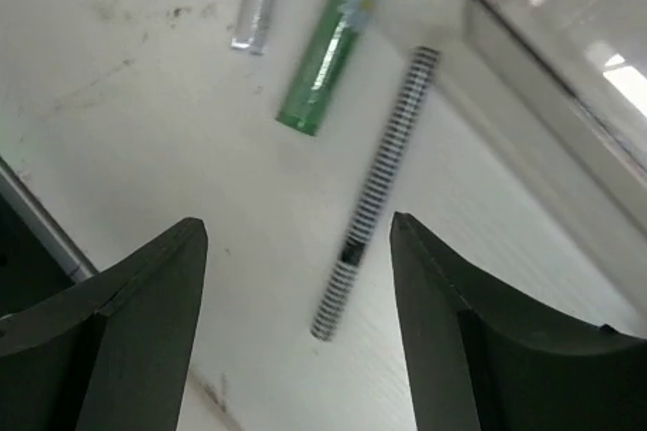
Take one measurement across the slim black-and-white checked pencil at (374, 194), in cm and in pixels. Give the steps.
True span ~ 13.0 cm
Endpoints: (320, 338), (429, 49)
Span in the image = sqrt((429 - 320)**2 + (338 - 49)**2) = 309 px
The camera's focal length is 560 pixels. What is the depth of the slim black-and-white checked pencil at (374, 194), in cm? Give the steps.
Depth = focal length * true span / span in the image = 560 * 13.0 / 309 = 23.6 cm
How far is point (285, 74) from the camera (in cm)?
24.5
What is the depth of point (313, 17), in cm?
24.2
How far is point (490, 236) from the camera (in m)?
0.227
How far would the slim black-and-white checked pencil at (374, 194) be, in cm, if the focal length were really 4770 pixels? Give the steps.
Depth = focal length * true span / span in the image = 4770 * 13.0 / 309 = 200.7 cm
